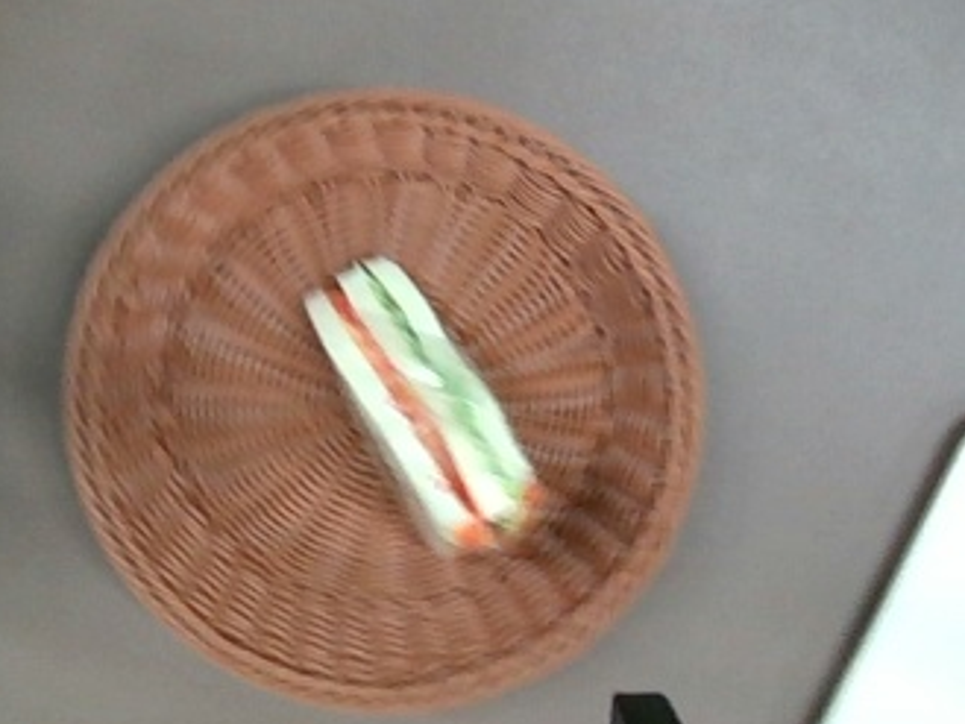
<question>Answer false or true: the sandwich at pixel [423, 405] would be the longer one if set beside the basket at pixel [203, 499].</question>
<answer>false</answer>
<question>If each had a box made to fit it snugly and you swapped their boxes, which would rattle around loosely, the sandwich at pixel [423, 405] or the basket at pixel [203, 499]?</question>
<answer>the sandwich</answer>
